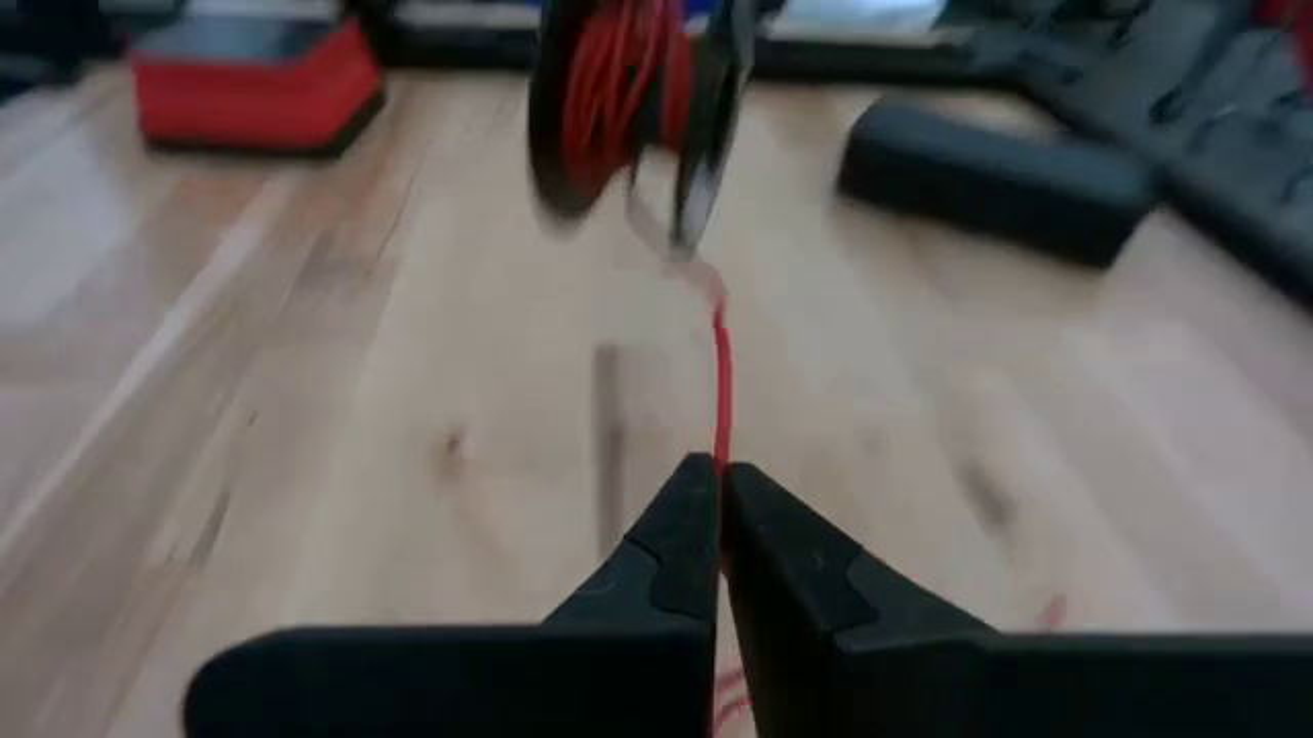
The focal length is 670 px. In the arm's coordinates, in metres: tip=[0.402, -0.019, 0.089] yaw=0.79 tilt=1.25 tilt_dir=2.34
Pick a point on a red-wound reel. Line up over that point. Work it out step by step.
Red-wound reel: pixel (723, 48)
Spot straight below the gripper: (685, 734)
Error right in the image ≈ 0.002 m
Error up in the image ≈ 0.091 m
Image right, in the arm's axes = (cos(yaw), sin(yaw)) = (cos(0.79), sin(0.79)) = (0.704, 0.710)
Image up, in the arm's axes = (-sin(yaw), cos(yaw)) = (-0.710, 0.704)
Move = error right × image right + error up × image up = 0.002 × (0.704, 0.710) + 0.091 × (-0.710, 0.704) = (-0.063, 0.065) m
Goal = tip + move = (0.402, -0.019) + (-0.063, 0.065) = (0.339, 0.046) m
Distance to move = √((-0.063)² + 0.065²) = 0.091 m
Lined up to begin with (within 0.02 m)? 0.091 ≥ 0.02, so no
